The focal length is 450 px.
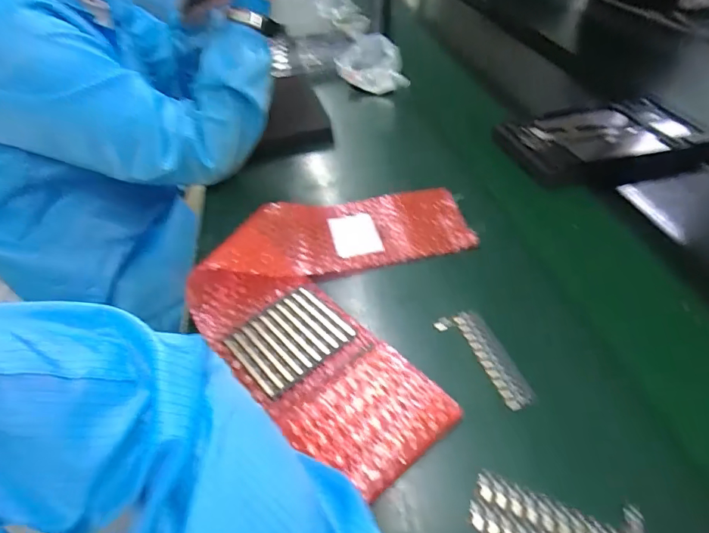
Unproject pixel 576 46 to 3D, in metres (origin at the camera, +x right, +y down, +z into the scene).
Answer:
(0.616, -0.612, 1.236)

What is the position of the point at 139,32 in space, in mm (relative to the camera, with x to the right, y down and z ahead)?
(-346, -377, 704)

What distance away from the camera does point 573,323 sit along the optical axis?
562 millimetres

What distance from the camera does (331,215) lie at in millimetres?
545

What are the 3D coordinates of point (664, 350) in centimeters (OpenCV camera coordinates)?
(36.1, 9.7, 53.2)

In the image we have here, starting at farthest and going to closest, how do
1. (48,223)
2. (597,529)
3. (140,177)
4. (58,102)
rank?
(48,223) > (140,177) > (58,102) > (597,529)

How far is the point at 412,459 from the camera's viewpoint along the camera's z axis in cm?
33.6

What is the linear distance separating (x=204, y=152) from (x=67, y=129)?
0.160 metres

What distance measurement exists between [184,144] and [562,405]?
57.8cm

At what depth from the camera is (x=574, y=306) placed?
55.8cm

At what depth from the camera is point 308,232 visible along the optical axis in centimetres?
50.7

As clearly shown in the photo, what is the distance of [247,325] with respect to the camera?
0.439 meters

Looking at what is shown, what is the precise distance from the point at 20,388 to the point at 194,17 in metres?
0.575

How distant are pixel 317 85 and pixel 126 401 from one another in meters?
0.750

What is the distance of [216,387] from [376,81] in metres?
0.669

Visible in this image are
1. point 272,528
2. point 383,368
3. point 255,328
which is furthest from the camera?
point 255,328

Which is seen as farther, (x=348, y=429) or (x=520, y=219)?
(x=520, y=219)

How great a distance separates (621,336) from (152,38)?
2.653ft

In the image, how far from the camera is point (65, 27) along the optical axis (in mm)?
500

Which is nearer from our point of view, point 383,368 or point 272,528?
point 272,528

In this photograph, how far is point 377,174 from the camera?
94.1cm

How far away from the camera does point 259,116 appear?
57.2 cm

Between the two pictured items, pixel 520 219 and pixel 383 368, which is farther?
pixel 520 219
